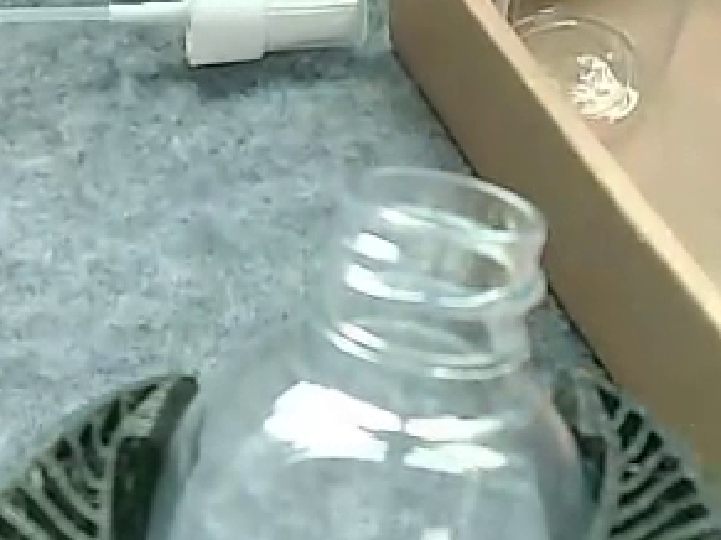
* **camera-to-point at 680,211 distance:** 24.0 centimetres.
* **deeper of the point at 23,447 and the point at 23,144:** The point at 23,144.
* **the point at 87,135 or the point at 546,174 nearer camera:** The point at 546,174.
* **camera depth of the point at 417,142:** 24.9 centimetres.
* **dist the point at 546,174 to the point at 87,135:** 10.3 centimetres.
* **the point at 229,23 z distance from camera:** 24.4 centimetres.
